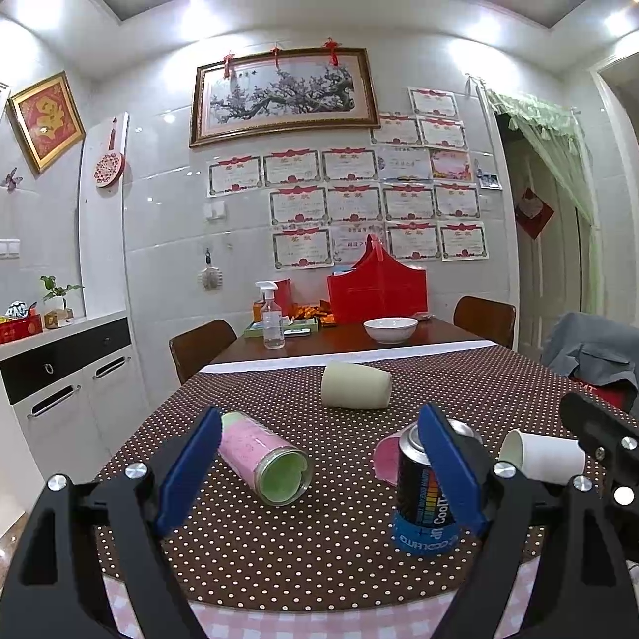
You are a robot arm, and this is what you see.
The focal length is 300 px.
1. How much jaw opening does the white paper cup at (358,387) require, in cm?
The white paper cup at (358,387): about 7.3 centimetres.
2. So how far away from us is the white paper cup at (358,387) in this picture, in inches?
I'd estimate 18.6 inches.
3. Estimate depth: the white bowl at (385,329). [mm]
That's 866 millimetres.
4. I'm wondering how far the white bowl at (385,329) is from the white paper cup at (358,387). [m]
Around 0.424 metres.
